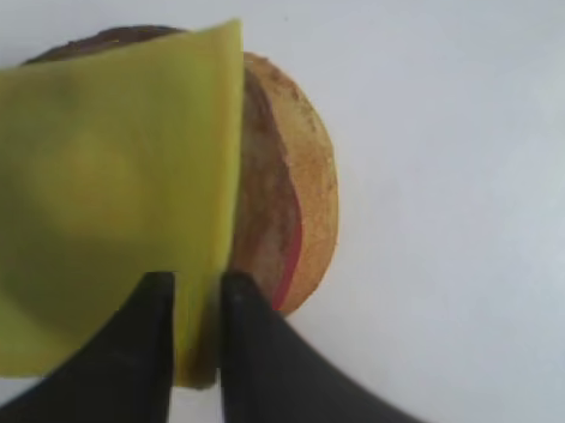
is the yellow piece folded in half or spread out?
It's spread out, not folded in half.
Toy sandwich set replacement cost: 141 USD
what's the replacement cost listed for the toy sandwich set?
The listed replacement cost is 141 USD.
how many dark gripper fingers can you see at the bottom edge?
There are two dark gripper fingers.
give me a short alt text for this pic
Yellow sheet over sandwich-like round stack
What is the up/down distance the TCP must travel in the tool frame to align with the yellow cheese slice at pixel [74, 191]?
Up 1.7 cm.
